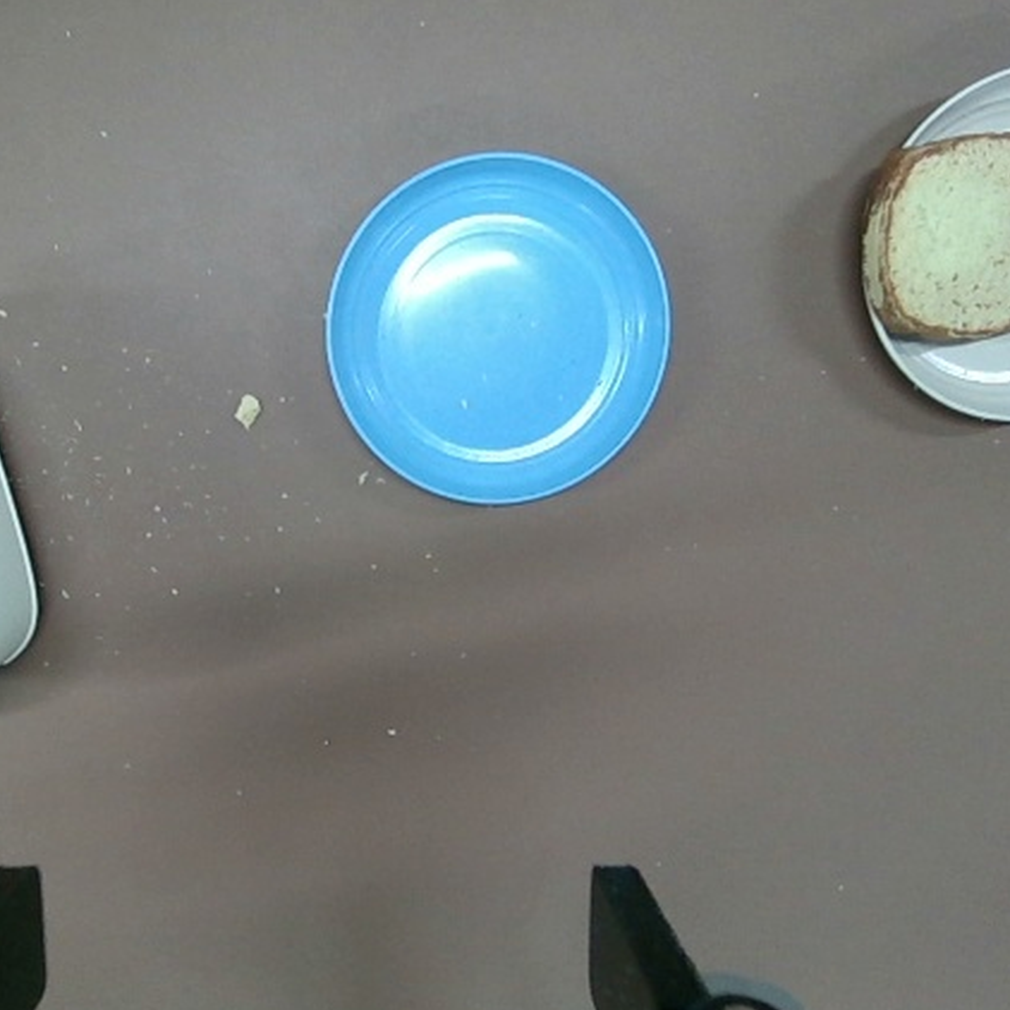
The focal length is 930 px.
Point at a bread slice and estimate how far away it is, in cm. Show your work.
Pixel: (984, 218)
Edge pixels: (979, 134), (993, 332)
Size in pixels = sqrt((993 - 979)^2 + (332 - 134)^2) = 198 px
True size ≈ 10.9 cm
Distance = focal length * true size / size in pixels = 930 * 10.9 / 198 = 51.2 cm
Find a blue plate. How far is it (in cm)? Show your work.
Pixel: (501, 295)
Edge pixels: (375, 452), (621, 206)
Size in pixels = sqrt((621 - 375)^2 + (452 - 206)^2) = 348 px
True size ≈ 19.8 cm
Distance = focal length * true size / size in pixels = 930 * 19.8 / 348 = 52.9 cm
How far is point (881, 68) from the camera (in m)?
0.531
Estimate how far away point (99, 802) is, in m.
0.618
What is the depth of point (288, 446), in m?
0.572
